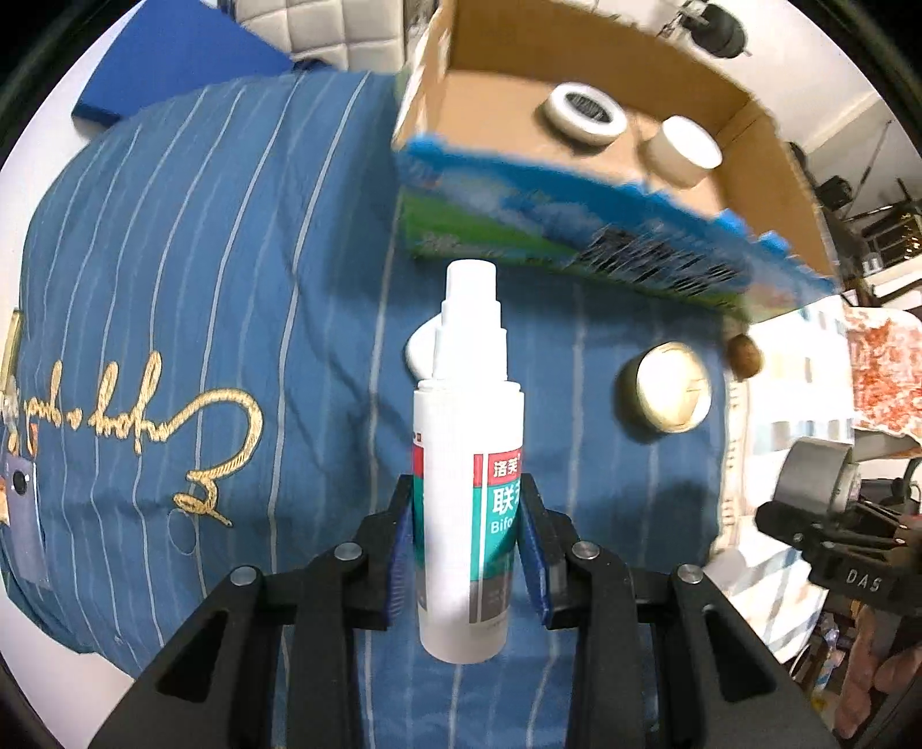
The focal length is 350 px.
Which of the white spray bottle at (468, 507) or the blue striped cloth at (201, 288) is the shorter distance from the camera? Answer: The white spray bottle is nearer.
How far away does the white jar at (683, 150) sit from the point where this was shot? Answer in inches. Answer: 9.3 in.
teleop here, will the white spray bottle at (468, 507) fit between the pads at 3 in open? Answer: Yes
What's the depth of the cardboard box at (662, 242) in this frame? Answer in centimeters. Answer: 19.1 cm.
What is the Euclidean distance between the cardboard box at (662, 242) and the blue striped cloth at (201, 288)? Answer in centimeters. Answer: Best guess: 34.1 cm.
